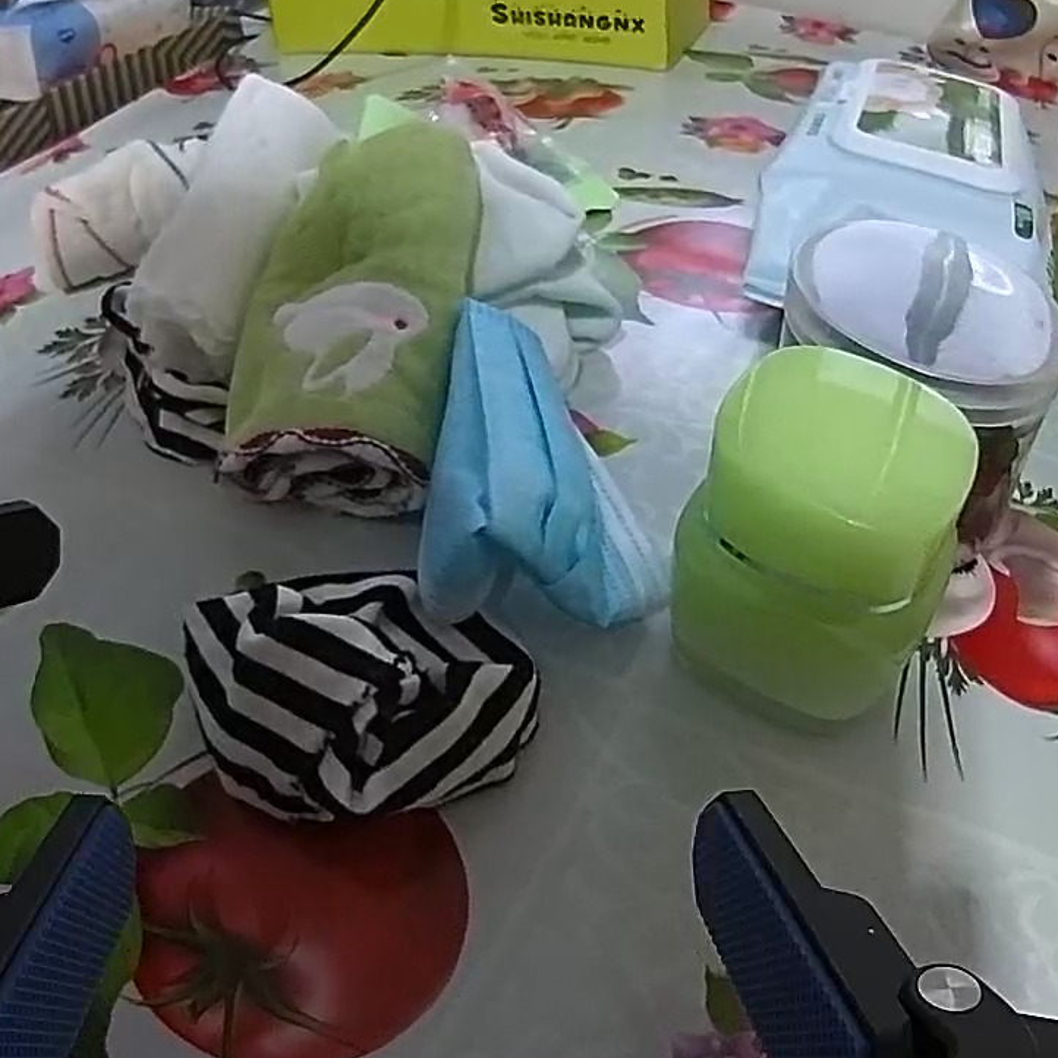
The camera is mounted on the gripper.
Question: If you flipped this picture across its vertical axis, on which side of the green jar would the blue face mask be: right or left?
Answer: right

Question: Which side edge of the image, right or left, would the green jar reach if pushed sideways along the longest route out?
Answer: left

